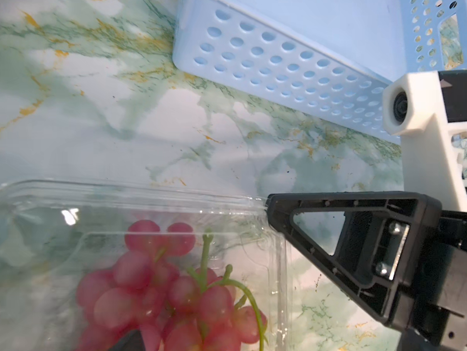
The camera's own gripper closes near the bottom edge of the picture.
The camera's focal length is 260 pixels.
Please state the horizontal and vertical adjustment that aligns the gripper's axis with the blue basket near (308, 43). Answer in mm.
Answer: right by 27 millimeters / up by 94 millimeters
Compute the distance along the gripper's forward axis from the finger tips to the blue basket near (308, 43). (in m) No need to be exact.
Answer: 0.12 meters
